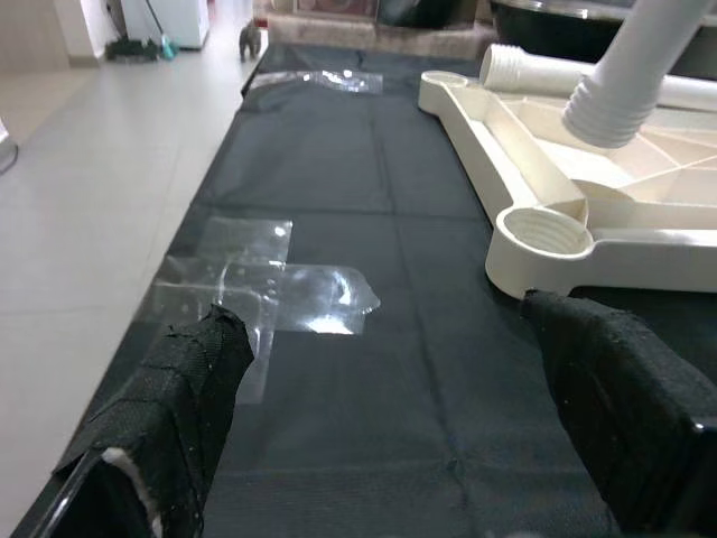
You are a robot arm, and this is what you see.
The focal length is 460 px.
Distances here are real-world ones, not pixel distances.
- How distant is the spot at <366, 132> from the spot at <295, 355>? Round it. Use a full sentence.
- The straight-line distance between the spot at <295, 355> and the spot at <366, 132> is 31 cm.
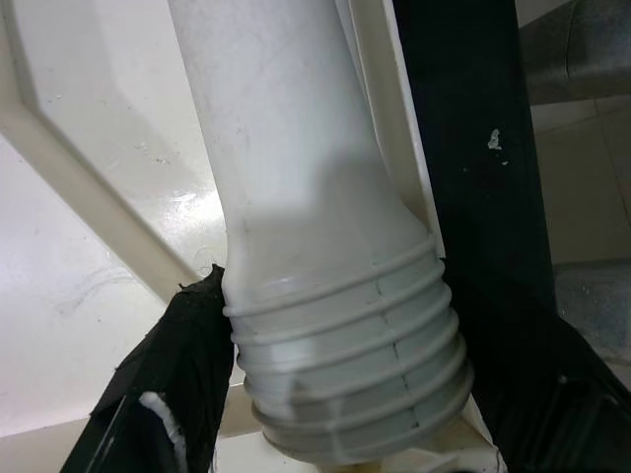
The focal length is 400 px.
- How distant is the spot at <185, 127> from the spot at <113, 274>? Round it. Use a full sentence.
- The straight-line distance between the spot at <113, 274> and the spot at <185, 127> is 6 cm.
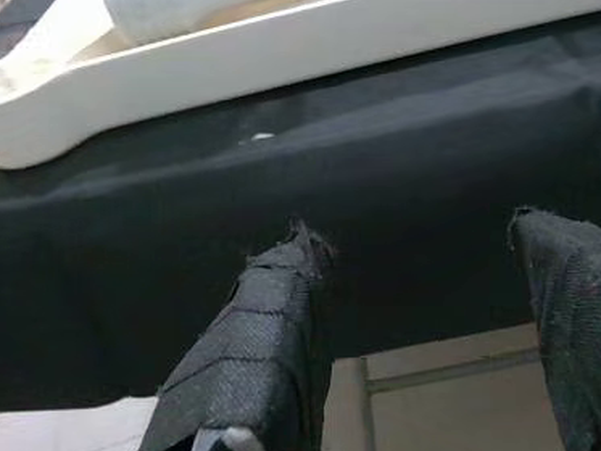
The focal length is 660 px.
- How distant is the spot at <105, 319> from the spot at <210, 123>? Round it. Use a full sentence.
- The straight-line distance between the spot at <210, 123> and the spot at <105, 319> is 10 cm.
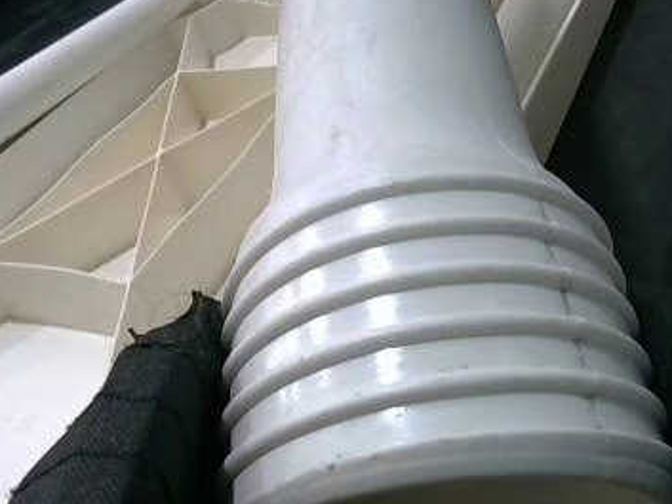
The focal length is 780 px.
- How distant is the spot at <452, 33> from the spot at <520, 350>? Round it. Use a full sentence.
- The straight-line distance between the spot at <520, 350> and the spot at <452, 33> is 5 cm.
